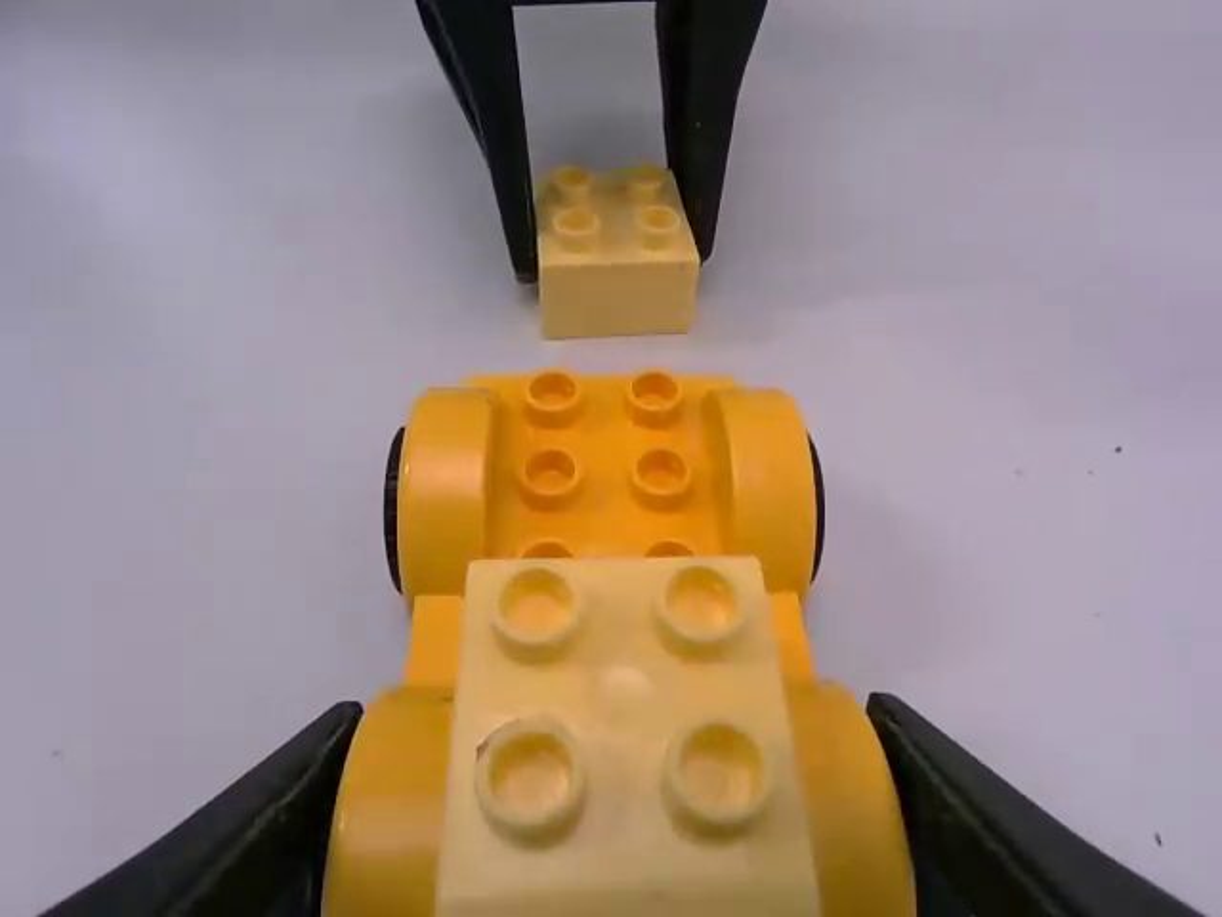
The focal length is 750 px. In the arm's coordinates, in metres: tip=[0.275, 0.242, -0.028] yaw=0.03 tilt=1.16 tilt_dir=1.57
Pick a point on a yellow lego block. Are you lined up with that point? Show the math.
Yellow lego block: at (617, 247)
Where the gripper would land if it went straight down: (618, 742)
Gap right in the picture: about 0.001 m
Gap up in the picture: about 0.096 m
Picture right, in the arm's axes = (cos(yaw), sin(yaw)) = (cos(0.03), sin(0.03)) = (1.000, 0.030)
Picture up, in the arm's axes = (-sin(yaw), cos(yaw)) = (-0.030, 1.000)
Move = gap right * picture right + gap up * picture up = 0.001 * (1.000, 0.030) + 0.096 * (-0.030, 1.000) = (-0.002, 0.096) m
Goal = tip + move = (0.275, 0.242) + (-0.002, 0.096) = (0.273, 0.338) m
Length of the move = sqrt((-0.002)^2 + 0.096^2) = 0.096 m
Lined up (within 0.02 m)? 0.096 >= 0.02, so no
